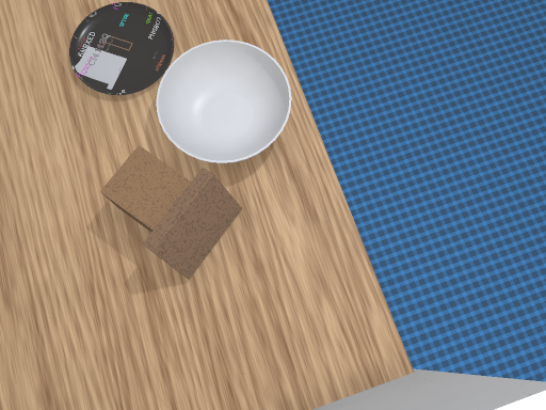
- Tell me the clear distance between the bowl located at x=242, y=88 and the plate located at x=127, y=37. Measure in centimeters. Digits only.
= 3.8
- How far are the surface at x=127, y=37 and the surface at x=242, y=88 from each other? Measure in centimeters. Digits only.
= 20.3
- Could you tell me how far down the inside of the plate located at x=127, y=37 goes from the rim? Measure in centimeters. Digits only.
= 1.2
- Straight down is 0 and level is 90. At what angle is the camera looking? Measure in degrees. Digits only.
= 16
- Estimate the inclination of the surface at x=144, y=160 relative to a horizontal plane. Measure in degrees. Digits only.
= 0
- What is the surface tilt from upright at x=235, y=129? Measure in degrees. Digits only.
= 90
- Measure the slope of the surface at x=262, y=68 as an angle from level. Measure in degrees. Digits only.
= 57
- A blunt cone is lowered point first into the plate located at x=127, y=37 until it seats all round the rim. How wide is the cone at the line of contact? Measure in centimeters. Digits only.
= 15.8
